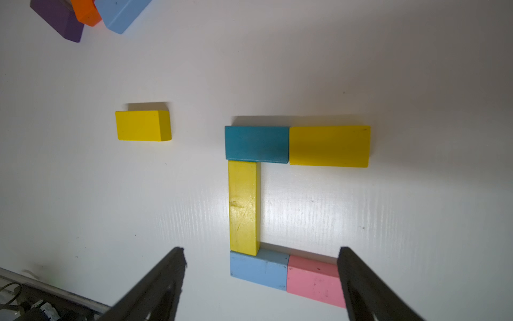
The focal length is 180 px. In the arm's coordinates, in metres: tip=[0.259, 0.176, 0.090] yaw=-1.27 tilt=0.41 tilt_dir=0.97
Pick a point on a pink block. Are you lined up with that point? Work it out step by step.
Pink block: at (312, 276)
Where the gripper would land: (281, 201)
Error right in the image ~ 0.032 m
Error up in the image ~ -0.059 m
Image right, in the arm's axes = (cos(yaw), sin(yaw)) = (cos(-1.27), sin(-1.27)) = (0.296, -0.955)
Image up, in the arm's axes = (-sin(yaw), cos(yaw)) = (0.955, 0.296)
Move = error right * image right + error up * image up = 0.032 * (0.296, -0.955) + (-0.059) * (0.955, 0.296) = (-0.047, -0.048) m
New position = tip + move = (0.259, 0.176) + (-0.047, -0.048) = (0.212, 0.128) m
Length of the move = sqrt((-0.047)**2 + (-0.048)**2) = 0.067 m
Lined up (within 0.02 m)? 0.067 >= 0.02, so no
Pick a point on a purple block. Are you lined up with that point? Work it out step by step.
Purple block: at (56, 11)
Where the gripper would land: (281, 201)
Error right in the image ~ -0.248 m
Error up in the image ~ 0.182 m
Image right, in the arm's axes = (cos(yaw), sin(yaw)) = (cos(-1.27), sin(-1.27)) = (0.296, -0.955)
Image up, in the arm's axes = (-sin(yaw), cos(yaw)) = (0.955, 0.296)
Move = error right * image right + error up * image up = -0.248 * (0.296, -0.955) + 0.182 * (0.955, 0.296) = (0.100, 0.291) m
New position = tip + move = (0.259, 0.176) + (0.100, 0.291) = (0.359, 0.467) m
Length of the move = sqrt(0.100**2 + 0.291**2) = 0.308 m
Lined up (within 0.02 m)? 0.308 >= 0.02, so no
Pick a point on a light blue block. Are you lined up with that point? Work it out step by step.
Light blue block: at (262, 269)
Where the gripper would land: (281, 201)
Error right in the image ~ -0.015 m
Error up in the image ~ -0.062 m
Image right, in the arm's axes = (cos(yaw), sin(yaw)) = (cos(-1.27), sin(-1.27)) = (0.296, -0.955)
Image up, in the arm's axes = (-sin(yaw), cos(yaw)) = (0.955, 0.296)
Move = error right * image right + error up * image up = -0.015 * (0.296, -0.955) + (-0.062) * (0.955, 0.296) = (-0.064, -0.004) m
New position = tip + move = (0.259, 0.176) + (-0.064, -0.004) = (0.195, 0.172) m
Length of the move = sqrt((-0.064)**2 + (-0.004)**2) = 0.064 m
Lined up (within 0.02 m)? 0.064 >= 0.02, so no
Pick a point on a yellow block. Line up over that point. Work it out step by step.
Yellow block: at (334, 145)
Where the gripper would land: (281, 201)
Error right in the image ~ 0.042 m
Error up in the image ~ 0.054 m
Image right, in the arm's axes = (cos(yaw), sin(yaw)) = (cos(-1.27), sin(-1.27)) = (0.296, -0.955)
Image up, in the arm's axes = (-sin(yaw), cos(yaw)) = (0.955, 0.296)
Move = error right * image right + error up * image up = 0.042 * (0.296, -0.955) + 0.054 * (0.955, 0.296) = (0.064, -0.024) m
New position = tip + move = (0.259, 0.176) + (0.064, -0.024) = (0.323, 0.152) m
Length of the move = sqrt(0.064**2 + (-0.024)**2) = 0.068 m
Lined up already (within 0.02 m)? 0.068 >= 0.02, so no
